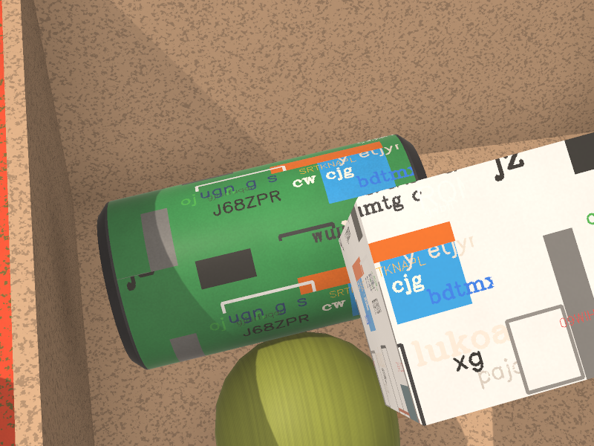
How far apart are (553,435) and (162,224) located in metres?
0.197

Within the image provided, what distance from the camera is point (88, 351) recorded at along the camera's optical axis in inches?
18.77

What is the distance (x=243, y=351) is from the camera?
478 millimetres

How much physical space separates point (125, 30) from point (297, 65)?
85 millimetres

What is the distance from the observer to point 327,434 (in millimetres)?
371

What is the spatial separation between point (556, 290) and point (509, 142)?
12.30 inches

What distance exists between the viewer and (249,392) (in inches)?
15.07

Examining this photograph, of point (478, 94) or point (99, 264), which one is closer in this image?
point (99, 264)

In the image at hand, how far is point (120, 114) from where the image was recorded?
50.6cm

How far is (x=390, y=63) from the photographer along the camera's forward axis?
1.699 ft

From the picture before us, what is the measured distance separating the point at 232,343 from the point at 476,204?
5.64 inches

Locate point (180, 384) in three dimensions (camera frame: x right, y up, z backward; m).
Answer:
(-0.051, -0.072, -0.466)

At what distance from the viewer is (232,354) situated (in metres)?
0.478

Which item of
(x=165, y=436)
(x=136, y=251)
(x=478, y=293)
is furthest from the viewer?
(x=165, y=436)

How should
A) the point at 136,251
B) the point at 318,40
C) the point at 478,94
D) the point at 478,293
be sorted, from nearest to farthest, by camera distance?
the point at 478,293 → the point at 136,251 → the point at 318,40 → the point at 478,94

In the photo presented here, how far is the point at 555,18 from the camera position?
518 millimetres

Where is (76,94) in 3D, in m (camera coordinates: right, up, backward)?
(-0.103, 0.060, -0.492)

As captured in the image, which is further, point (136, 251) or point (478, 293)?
point (136, 251)

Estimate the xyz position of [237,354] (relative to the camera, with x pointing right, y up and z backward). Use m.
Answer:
(-0.027, -0.060, -0.478)

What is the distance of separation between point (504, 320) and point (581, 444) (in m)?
0.201

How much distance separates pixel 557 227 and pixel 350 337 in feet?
0.720

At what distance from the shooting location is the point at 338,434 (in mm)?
372
